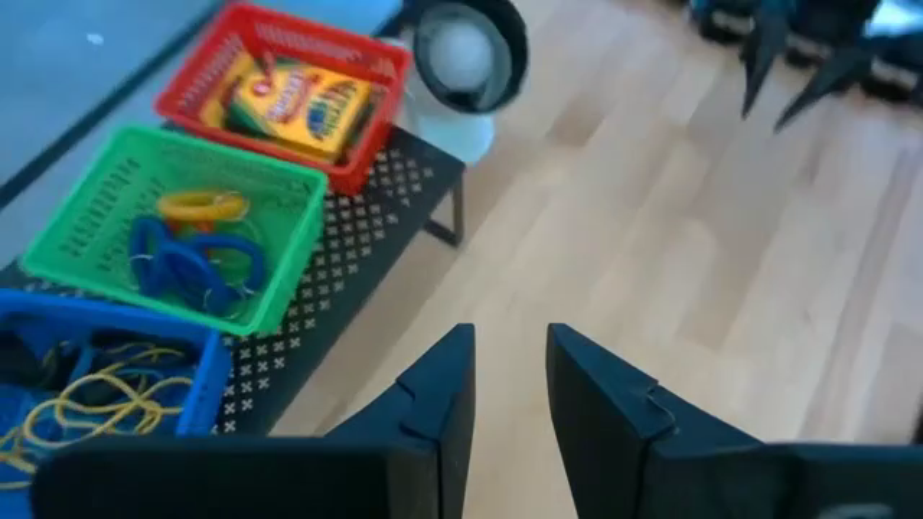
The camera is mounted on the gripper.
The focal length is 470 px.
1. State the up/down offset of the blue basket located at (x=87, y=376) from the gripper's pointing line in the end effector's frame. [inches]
down: 4.5 inches
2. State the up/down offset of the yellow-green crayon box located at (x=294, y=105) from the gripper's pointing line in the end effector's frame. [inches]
up: 1.9 inches
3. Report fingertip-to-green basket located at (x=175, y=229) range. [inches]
~12.2 inches
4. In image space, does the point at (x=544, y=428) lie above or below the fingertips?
below
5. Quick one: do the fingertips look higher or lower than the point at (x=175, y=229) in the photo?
lower
